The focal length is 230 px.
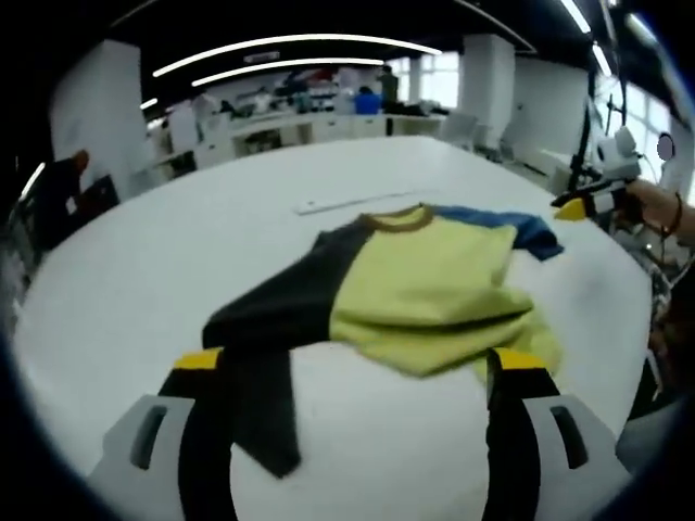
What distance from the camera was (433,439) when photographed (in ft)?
0.42

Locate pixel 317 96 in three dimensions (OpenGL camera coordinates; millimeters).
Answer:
(-885, 3680, -4407)

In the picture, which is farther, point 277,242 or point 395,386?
point 277,242

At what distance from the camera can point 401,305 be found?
230 mm

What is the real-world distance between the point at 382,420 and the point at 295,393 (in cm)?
7.5

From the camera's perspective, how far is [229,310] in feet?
0.62

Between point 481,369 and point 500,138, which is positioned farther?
point 500,138

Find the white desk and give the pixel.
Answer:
(130, 281)

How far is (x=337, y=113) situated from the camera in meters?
2.52

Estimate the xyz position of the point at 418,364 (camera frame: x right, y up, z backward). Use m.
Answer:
(0.055, -0.096, -0.180)

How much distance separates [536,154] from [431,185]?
169.93 inches

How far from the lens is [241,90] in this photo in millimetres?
4061

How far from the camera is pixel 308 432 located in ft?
0.45

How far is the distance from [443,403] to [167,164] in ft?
13.22

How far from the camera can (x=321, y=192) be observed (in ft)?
1.53

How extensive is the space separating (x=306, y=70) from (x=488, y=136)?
4.54 metres

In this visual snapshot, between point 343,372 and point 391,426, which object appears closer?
point 391,426

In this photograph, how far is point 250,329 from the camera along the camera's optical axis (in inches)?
7.16
